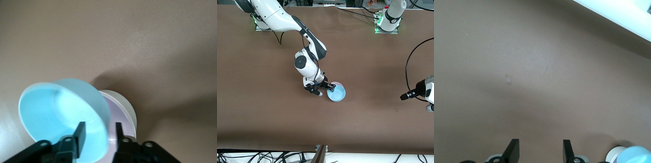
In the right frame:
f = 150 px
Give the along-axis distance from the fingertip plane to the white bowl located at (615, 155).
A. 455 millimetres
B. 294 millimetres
B
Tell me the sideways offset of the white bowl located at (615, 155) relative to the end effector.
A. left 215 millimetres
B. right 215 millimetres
B
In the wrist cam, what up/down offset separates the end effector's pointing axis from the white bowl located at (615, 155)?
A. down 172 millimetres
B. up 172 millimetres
A
